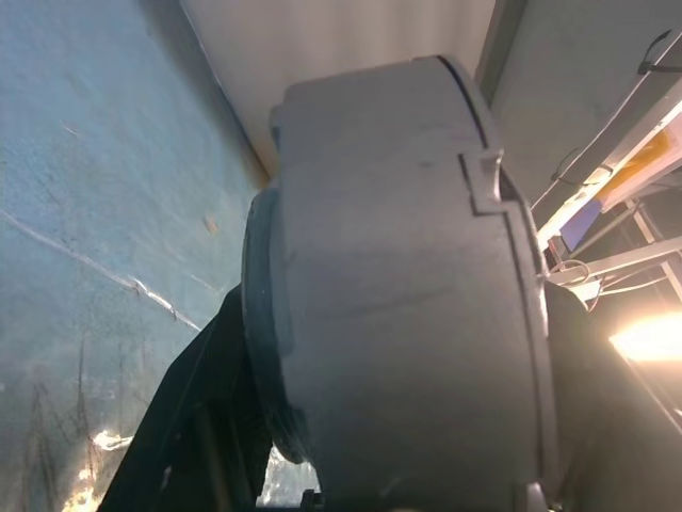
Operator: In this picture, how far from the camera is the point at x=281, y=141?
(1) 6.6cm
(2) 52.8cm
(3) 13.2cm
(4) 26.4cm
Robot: 1
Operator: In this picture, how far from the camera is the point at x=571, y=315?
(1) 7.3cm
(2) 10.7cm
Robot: 1
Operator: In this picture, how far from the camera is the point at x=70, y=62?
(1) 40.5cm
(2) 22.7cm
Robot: 2
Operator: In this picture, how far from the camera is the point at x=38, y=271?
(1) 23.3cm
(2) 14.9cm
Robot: 2
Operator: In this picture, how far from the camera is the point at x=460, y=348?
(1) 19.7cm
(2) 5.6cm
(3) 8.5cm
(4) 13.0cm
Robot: 2
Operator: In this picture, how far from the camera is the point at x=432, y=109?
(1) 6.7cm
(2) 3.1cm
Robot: 1
